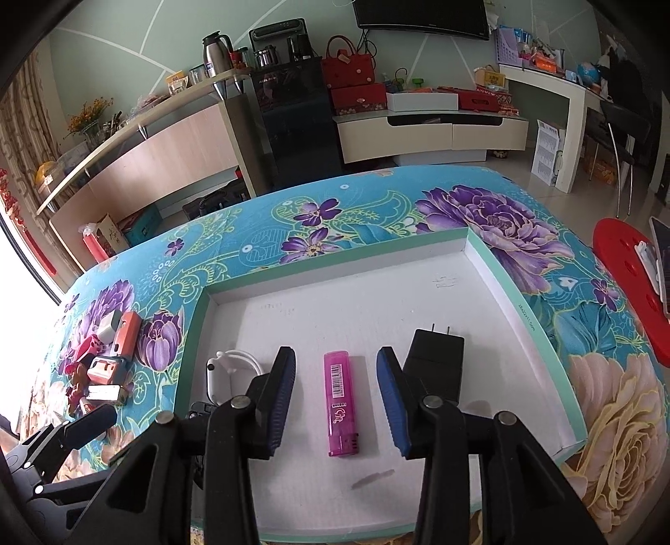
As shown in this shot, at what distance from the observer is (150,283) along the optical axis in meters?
0.327

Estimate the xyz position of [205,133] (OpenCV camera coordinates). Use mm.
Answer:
(-705, -850, 1089)

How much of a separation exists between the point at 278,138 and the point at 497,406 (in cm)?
129.1

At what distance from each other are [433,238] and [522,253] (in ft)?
0.383

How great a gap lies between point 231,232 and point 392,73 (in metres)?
1.534

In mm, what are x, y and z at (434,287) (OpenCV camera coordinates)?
(96, -1, 233)

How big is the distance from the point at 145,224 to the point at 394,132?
1657 mm

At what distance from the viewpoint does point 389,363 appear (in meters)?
0.098

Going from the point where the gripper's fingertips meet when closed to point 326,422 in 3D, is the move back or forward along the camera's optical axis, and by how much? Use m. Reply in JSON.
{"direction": "forward", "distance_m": 0.040}

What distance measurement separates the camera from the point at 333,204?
1.173 ft

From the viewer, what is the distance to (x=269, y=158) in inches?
55.05

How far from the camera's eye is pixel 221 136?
44.60 inches

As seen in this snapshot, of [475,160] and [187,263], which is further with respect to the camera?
[475,160]

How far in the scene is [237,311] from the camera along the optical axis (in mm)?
259

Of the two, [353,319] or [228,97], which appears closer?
[353,319]

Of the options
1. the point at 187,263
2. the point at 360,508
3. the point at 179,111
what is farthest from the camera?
the point at 179,111

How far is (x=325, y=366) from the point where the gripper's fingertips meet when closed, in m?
0.065

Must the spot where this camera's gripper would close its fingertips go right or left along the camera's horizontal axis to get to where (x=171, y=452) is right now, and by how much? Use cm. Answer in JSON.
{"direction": "left", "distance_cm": 4.7}

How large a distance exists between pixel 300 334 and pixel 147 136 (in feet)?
5.281

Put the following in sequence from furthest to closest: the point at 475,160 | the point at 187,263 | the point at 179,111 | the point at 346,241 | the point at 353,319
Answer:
the point at 475,160, the point at 179,111, the point at 187,263, the point at 346,241, the point at 353,319

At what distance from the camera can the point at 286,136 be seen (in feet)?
3.506

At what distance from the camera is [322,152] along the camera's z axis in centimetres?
116.0

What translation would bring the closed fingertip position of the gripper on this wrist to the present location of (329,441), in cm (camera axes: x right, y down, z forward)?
(-0.4, 6.6, 2.1)

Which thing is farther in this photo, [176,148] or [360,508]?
[176,148]

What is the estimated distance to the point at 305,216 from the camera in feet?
1.153

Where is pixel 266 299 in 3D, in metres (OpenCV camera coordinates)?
(-0.070, 0.011, 0.262)

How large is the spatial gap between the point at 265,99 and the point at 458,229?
1132mm
